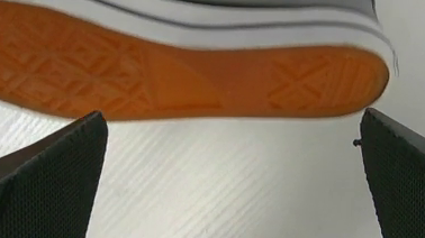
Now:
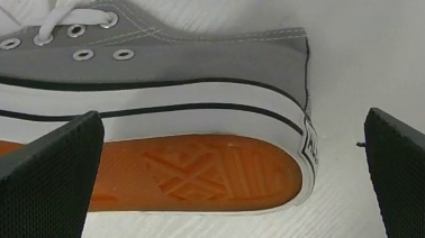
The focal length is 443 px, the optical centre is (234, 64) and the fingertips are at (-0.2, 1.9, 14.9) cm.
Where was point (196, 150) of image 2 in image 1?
[318, 59]
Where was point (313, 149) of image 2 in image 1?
[398, 65]
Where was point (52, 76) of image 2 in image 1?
out of view
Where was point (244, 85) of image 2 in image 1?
[351, 12]
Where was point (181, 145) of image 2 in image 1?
[308, 55]
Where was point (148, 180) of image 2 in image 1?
[263, 86]
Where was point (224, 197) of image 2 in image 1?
[313, 104]
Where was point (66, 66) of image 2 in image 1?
out of view
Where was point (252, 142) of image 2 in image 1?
[365, 54]
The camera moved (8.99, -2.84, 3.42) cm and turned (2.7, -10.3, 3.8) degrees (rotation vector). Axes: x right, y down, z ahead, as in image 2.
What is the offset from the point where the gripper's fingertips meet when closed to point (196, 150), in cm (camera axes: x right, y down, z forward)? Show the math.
Match in image 1: (318, 59)
Lens distortion: small
With the camera's turn undone = (318, 59) rotated by (-2.7, 10.3, -3.8) degrees = (405, 72)
Disparity in x = 405 - 196 = 209 px
Pixels from centre = 405 - 234 = 171 px
Depth = (focal length * move right - pixels from centre * move ahead) / disparity = (443 * 8.99 - 171 * 3.42) / 209 = (3982.57 - 584.82) / 209 = 3397.75 / 209 = 16.3 cm
Right of the camera = (x - centre x) * depth / focal length = (196 - 234) * 16.3 / 443 = -1.4 cm
Down from the camera = (y - centre y) * depth / focal length = (150 - 64) * 16.3 / 443 = 3.2 cm
From the fingertips = (right, down, depth) - fingertips = (-1.4, 3.2, 16.3) - (-0.2, 1.9, 14.9) = (-1.2, 1.3, 1.4) cm
Between the fingers? no
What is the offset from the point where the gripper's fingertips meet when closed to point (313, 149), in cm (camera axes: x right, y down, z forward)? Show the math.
Match in image 1: (398, 65)
Lens distortion: small
With the camera's turn undone = (398, 65) rotated by (-2.7, 10.3, -3.8) degrees = (497, 72)
Disparity in x = 497 - 313 = 184 px
Pixels from centre = 497 - 234 = 263 px
Depth = (focal length * move right - pixels from centre * move ahead) / disparity = (443 * 8.99 - 263 * 3.42) / 184 = (3982.57 - 899.46) / 184 = 3083.11 / 184 = 16.8 cm
Right of the camera = (x - centre x) * depth / focal length = (313 - 234) * 16.8 / 443 = 3.0 cm
Down from the camera = (y - centre y) * depth / focal length = (149 - 64) * 16.8 / 443 = 3.2 cm
From the fingertips = (right, down, depth) - fingertips = (3.0, 3.2, 16.8) - (-0.2, 1.9, 14.9) = (3.2, 1.3, 1.9) cm
Between the fingers? no
